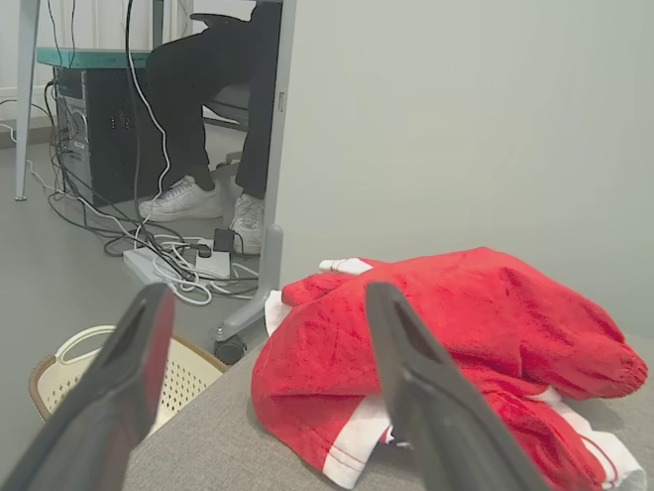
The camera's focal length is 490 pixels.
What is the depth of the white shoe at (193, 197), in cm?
158.9
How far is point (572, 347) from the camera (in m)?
0.291
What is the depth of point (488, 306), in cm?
28.3
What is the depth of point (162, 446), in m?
0.303
